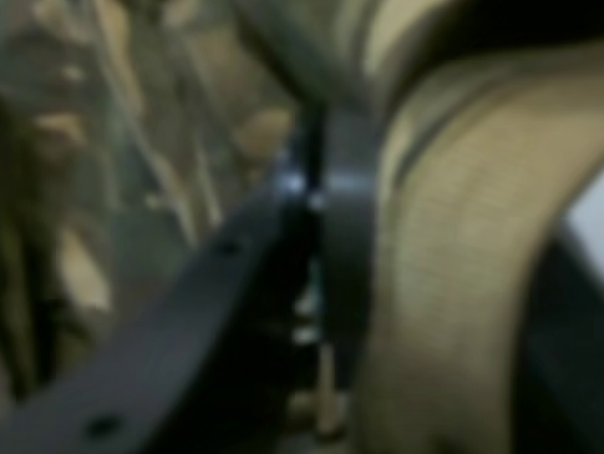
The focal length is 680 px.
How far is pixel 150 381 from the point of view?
6.7 cm

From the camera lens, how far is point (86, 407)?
0.065 metres

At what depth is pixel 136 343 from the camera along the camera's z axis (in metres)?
0.073

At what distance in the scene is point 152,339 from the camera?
0.073 meters

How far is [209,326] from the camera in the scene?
0.074 meters

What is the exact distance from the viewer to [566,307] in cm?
7.2
